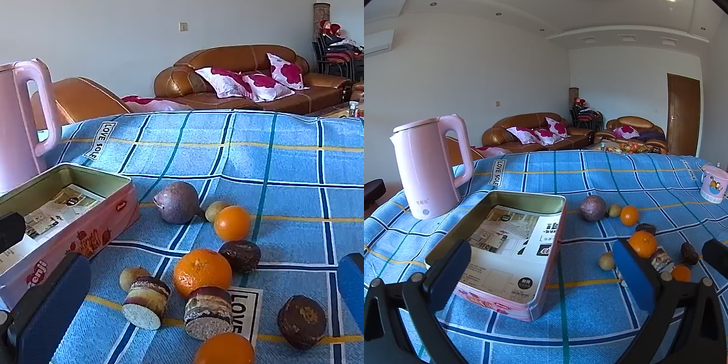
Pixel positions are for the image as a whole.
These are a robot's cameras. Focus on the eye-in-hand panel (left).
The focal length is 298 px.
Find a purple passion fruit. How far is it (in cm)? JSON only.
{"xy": [177, 202], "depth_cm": 31.1}
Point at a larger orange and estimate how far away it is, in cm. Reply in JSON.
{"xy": [203, 272], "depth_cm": 21.6}
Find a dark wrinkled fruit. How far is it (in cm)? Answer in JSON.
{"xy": [240, 255], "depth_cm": 24.7}
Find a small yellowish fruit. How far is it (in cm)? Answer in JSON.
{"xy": [216, 209], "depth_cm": 31.9}
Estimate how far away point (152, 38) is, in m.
2.52
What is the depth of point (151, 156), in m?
0.49
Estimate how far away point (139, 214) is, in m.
0.35
